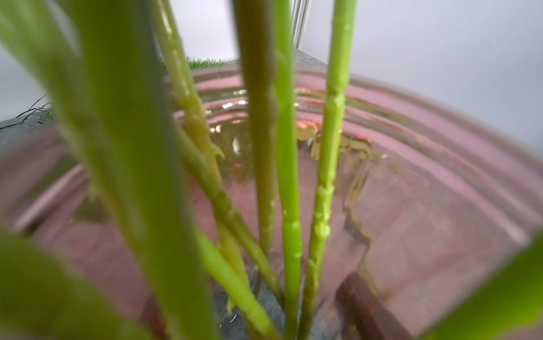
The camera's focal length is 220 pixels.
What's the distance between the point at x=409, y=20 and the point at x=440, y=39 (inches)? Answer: About 3.0 inches
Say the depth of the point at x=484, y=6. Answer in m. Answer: About 0.420 meters
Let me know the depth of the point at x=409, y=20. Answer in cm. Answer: About 50.0 centimeters
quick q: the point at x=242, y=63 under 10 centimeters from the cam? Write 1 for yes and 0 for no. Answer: 1
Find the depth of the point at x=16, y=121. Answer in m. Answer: About 0.308 meters
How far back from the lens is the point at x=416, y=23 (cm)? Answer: About 49.3 centimeters
